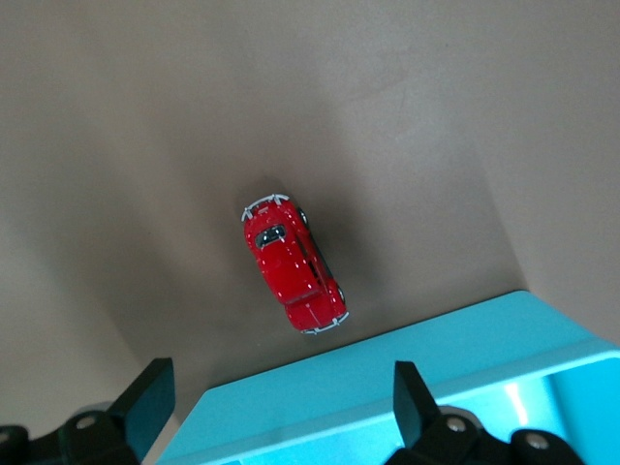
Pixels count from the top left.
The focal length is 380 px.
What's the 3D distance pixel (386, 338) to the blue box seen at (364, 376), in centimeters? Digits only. 4.7
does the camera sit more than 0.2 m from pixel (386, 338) Yes
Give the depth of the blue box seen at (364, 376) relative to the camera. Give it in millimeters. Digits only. 262
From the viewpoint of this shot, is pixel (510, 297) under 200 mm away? No
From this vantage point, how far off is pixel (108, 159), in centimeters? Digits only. 29.0
